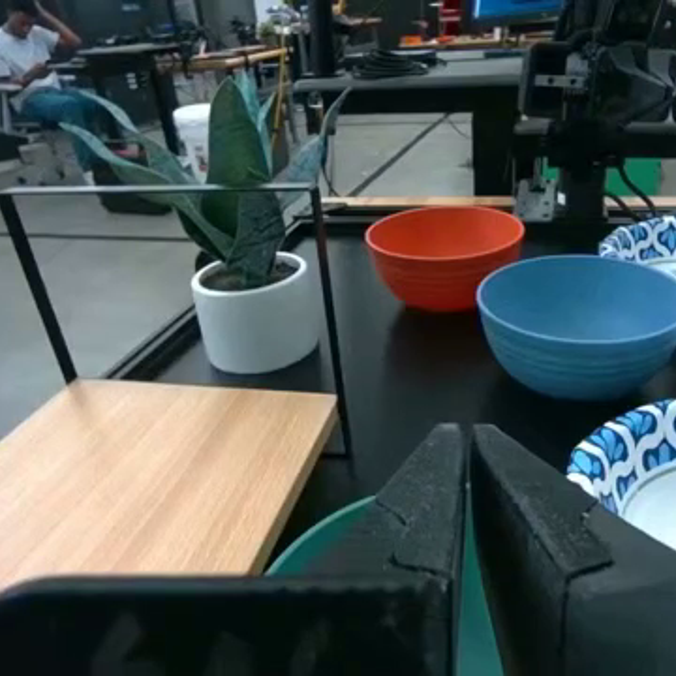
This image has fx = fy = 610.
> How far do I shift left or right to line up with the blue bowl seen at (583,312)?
right 12.7 cm
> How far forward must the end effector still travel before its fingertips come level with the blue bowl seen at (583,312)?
37.3 cm
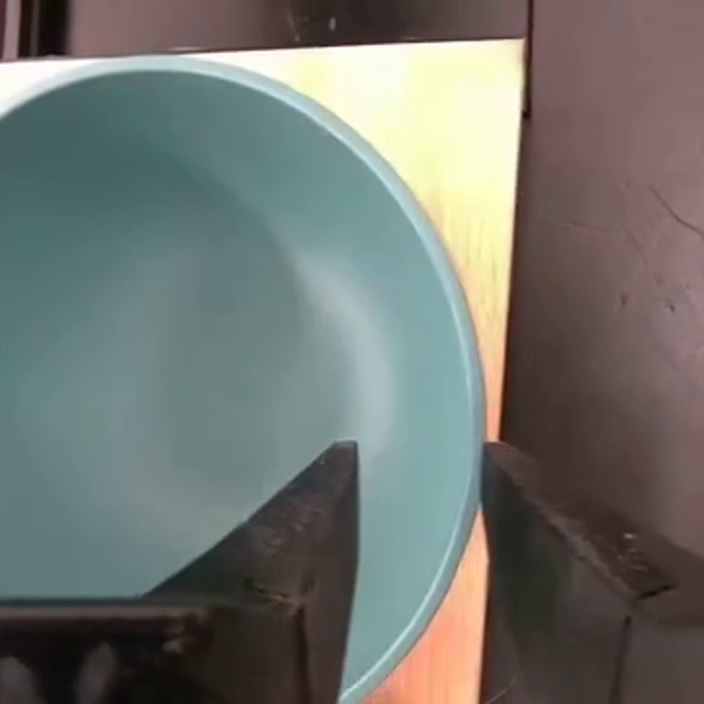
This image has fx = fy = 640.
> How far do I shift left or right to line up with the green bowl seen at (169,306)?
left 6.6 cm
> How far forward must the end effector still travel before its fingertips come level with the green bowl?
8.0 cm
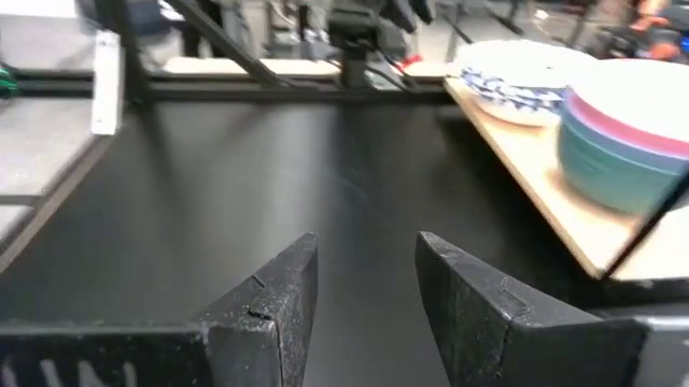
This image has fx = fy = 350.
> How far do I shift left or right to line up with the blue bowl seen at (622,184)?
right 21.9 cm
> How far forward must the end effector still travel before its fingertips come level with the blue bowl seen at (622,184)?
17.7 cm
